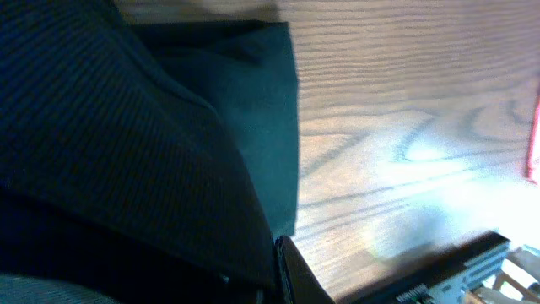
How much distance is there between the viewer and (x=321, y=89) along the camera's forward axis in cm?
20.7

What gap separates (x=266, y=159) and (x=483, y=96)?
0.833 ft

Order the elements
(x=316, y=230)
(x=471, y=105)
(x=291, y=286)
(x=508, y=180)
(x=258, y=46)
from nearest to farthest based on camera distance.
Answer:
(x=291, y=286)
(x=258, y=46)
(x=316, y=230)
(x=471, y=105)
(x=508, y=180)

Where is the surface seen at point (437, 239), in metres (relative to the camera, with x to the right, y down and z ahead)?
(0.210, 0.110, 0.345)

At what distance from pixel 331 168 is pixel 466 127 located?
0.569 ft

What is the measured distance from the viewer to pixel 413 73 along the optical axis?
0.238m

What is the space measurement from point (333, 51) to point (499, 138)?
26.8 centimetres

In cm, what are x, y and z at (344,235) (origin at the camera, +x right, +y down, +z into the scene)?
(7.2, 8.2, 27.2)

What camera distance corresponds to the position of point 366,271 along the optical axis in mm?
307

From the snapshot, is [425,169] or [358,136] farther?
[425,169]

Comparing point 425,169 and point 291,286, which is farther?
point 425,169

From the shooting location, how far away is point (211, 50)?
16.1 centimetres

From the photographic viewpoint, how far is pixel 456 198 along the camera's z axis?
13.04 inches

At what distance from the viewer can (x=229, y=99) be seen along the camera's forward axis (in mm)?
167

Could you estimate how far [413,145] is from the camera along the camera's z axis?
0.883 ft

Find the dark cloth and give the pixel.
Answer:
[126,127]

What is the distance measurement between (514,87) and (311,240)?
11.23 inches

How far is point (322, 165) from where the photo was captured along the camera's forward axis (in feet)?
0.761
